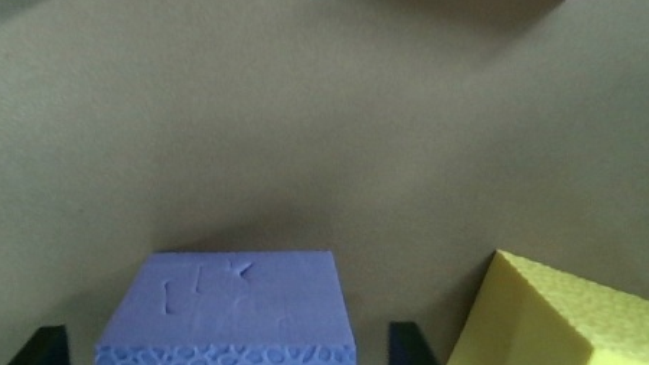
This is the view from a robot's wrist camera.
Question: If the yellow block at x=574, y=346 should be pushed toward the purple block at x=225, y=352, do the fingers go on its left or right side in the camera image?
[1] right
[2] left
Answer: 1

Question: Would lifting the yellow block at x=574, y=346 straight up in the picture leave it on the left side of the image?
[1] yes
[2] no
Answer: 2

